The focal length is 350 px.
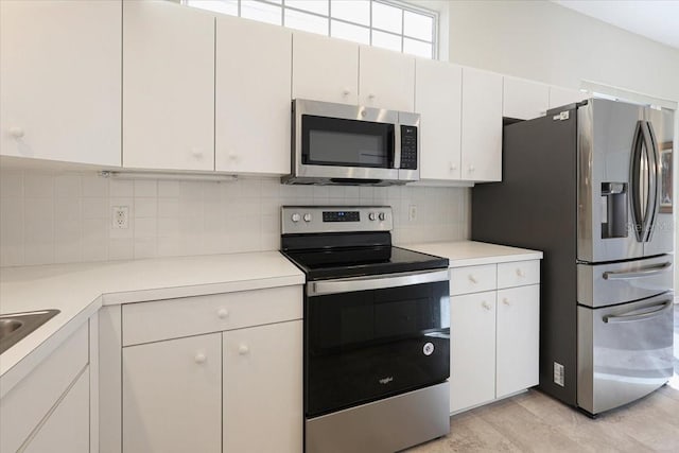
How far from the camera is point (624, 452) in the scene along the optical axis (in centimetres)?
169

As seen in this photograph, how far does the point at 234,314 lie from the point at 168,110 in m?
0.93

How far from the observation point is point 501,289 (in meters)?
2.02

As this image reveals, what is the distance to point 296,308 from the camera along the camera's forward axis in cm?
148

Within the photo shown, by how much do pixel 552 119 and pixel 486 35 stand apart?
3.81ft

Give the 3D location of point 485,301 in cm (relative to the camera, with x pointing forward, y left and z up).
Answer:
(197, -81, -42)

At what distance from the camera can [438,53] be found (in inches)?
108

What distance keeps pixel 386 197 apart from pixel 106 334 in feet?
5.68

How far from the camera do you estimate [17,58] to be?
3.71 feet

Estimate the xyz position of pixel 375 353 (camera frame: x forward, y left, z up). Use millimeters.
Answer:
(1595, -161, -577)

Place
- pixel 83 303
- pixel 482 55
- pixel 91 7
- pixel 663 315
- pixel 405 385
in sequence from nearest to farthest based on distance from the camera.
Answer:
pixel 83 303
pixel 91 7
pixel 405 385
pixel 663 315
pixel 482 55

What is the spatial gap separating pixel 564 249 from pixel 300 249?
60.3 inches

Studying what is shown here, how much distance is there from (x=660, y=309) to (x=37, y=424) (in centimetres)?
301

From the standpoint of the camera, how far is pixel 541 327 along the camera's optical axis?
7.18ft

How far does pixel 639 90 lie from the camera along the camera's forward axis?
379 centimetres

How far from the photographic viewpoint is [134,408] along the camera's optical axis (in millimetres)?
1237

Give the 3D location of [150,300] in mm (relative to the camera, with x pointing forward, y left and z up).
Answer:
(1238, 666, -261)

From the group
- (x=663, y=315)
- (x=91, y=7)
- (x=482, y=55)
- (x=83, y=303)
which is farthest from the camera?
(x=482, y=55)

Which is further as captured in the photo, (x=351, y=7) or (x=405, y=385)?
(x=351, y=7)

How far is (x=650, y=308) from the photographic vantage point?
7.06 ft

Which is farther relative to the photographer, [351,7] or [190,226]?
[351,7]

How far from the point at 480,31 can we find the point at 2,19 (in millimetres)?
2885

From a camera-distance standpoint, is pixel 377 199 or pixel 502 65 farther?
pixel 502 65
